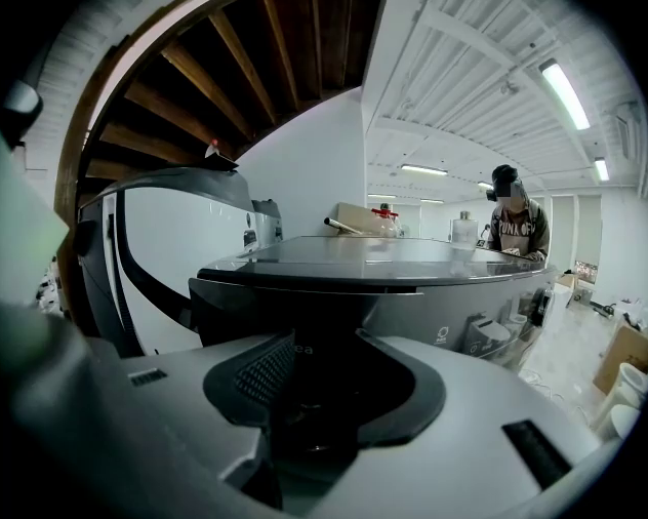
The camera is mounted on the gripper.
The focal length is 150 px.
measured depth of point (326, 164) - 137.8 centimetres
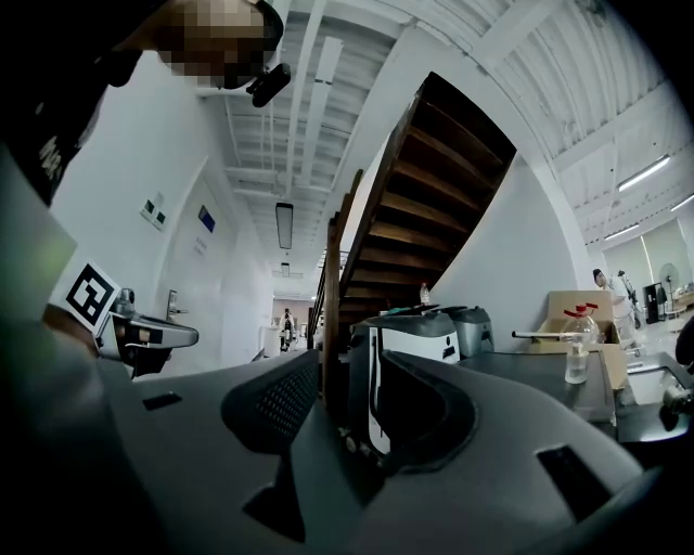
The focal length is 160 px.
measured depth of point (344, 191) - 164.0 centimetres
